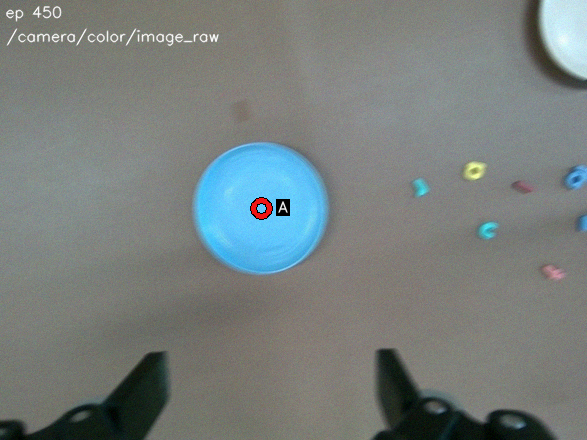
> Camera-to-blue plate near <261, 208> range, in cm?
Around 55.3 cm
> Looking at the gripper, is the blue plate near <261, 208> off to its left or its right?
Left
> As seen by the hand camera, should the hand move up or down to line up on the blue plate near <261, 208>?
Up
